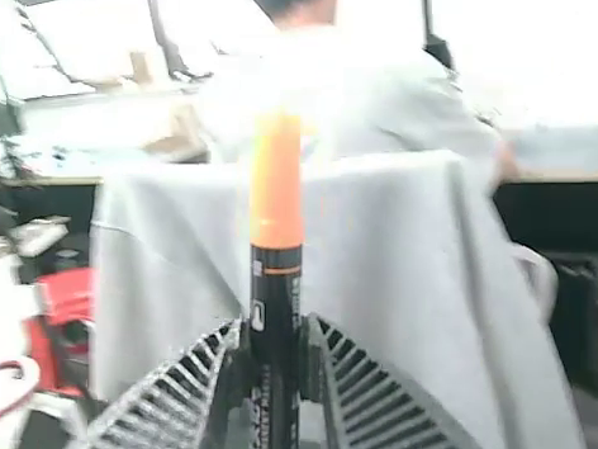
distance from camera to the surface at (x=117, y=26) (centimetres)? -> 224.5 centimetres
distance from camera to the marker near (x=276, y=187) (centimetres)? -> 12.4 centimetres
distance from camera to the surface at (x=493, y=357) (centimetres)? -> 59.2 centimetres
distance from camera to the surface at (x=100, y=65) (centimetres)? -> 234.7 centimetres
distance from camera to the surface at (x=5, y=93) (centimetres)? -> 262.3 centimetres
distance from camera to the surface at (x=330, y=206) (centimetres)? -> 61.5 centimetres
